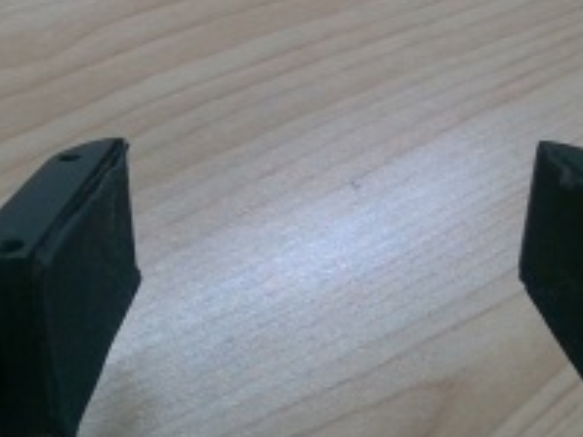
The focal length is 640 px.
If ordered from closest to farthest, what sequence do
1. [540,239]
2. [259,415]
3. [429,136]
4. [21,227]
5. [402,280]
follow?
1. [21,227]
2. [540,239]
3. [259,415]
4. [402,280]
5. [429,136]

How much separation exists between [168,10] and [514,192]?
0.366ft

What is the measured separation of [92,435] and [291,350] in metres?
0.044

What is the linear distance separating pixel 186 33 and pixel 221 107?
0.091 feet

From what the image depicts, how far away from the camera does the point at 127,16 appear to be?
0.589ft

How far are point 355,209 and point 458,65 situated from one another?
0.066 metres

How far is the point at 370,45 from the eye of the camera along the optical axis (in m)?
0.193

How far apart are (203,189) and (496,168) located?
82 millimetres

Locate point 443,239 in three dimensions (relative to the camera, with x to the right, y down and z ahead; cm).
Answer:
(3.9, 0.5, 16.3)

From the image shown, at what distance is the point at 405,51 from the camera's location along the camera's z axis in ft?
0.638

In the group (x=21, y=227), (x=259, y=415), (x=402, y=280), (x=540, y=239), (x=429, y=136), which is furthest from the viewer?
(x=429, y=136)

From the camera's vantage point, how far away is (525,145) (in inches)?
7.27

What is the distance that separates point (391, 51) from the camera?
0.634 feet

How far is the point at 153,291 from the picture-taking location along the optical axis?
0.141 metres

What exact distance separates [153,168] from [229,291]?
37 millimetres

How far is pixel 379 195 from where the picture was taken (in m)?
0.166

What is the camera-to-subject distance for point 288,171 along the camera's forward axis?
164 mm

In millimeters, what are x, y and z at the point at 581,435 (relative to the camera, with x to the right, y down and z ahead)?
(65, 49, 144)

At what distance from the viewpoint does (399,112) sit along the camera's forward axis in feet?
0.596

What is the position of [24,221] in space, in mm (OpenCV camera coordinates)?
(-32, 0, 76)

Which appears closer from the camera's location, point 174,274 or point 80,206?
point 80,206

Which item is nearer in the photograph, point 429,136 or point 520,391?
point 520,391

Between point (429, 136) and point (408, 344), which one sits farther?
point (429, 136)
